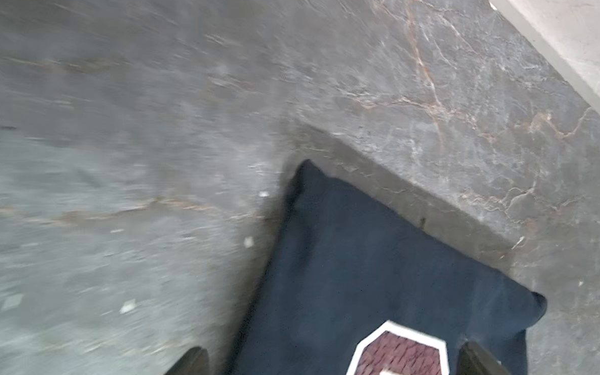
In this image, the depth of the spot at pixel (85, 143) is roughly 6.0 inches.
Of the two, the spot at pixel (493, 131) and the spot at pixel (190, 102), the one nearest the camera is the spot at pixel (190, 102).
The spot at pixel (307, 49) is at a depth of 7.4 inches.
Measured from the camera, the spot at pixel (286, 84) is 7.2 inches away.
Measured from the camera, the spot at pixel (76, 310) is 6.0 inches away.
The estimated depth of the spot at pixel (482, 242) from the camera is 9.7 inches.
